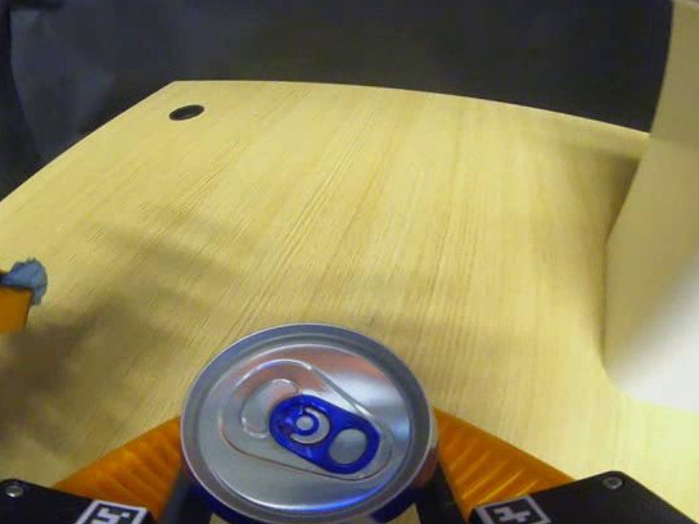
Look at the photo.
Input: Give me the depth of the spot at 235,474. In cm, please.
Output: 9.1 cm
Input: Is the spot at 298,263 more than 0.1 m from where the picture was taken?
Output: yes
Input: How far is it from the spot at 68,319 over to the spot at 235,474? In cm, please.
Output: 22.5 cm
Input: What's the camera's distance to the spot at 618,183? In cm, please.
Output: 32.6 cm
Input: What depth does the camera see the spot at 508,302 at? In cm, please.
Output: 24.2 cm
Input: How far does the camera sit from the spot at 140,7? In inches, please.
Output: 17.5 in
